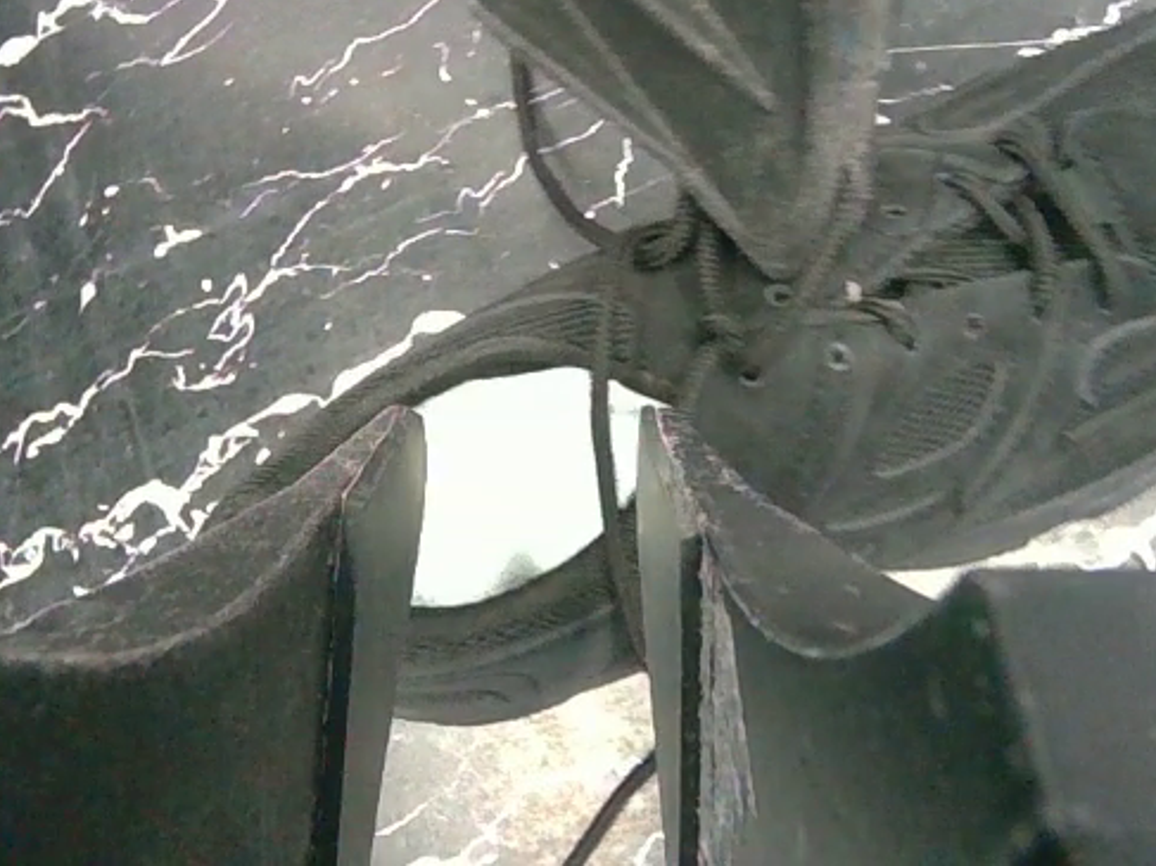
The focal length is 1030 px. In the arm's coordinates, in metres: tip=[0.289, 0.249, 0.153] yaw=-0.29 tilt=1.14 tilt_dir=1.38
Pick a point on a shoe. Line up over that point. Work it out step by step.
Shoe: at (1112, 231)
Where the gripper would land: (590, 463)
Error right in the image ≈ 0.102 m
Error up in the image ≈ 0.043 m
Image right, in the arm's axes = (cos(yaw), sin(yaw)) = (cos(-0.29), sin(-0.29)) = (0.958, -0.286)
Image up, in the arm's axes = (-sin(yaw), cos(yaw)) = (0.286, 0.958)
Move = error right × image right + error up × image up = 0.102 × (0.958, -0.286) + 0.043 × (0.286, 0.958) = (0.110, 0.012) m
Goal = tip + move = (0.289, 0.249) + (0.110, 0.012) = (0.399, 0.261) m
Length of the move = √(0.110² + 0.012²) = 0.111 m
Already lined up (within 0.02 m)? 0.111 ≥ 0.02, so no
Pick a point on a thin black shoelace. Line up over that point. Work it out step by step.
Thin black shoelace: at (649, 247)
Where the gripper would land: (590, 463)
Error right in the image ≈ 0.013 m
Error up in the image ≈ 0.041 m
Image right, in the arm's axes = (cos(yaw), sin(yaw)) = (cos(-0.29), sin(-0.29)) = (0.958, -0.286)
Image up, in the arm's axes = (-sin(yaw), cos(yaw)) = (0.286, 0.958)
Move = error right × image right + error up × image up = 0.013 × (0.958, -0.286) + 0.041 × (0.286, 0.958) = (0.024, 0.036) m
Goal = tip + move = (0.289, 0.249) + (0.024, 0.036) = (0.313, 0.285) m
Length of the move = √(0.024² + 0.036²) = 0.043 m
Already lined up (within 0.02 m)? 0.043 ≥ 0.02, so no
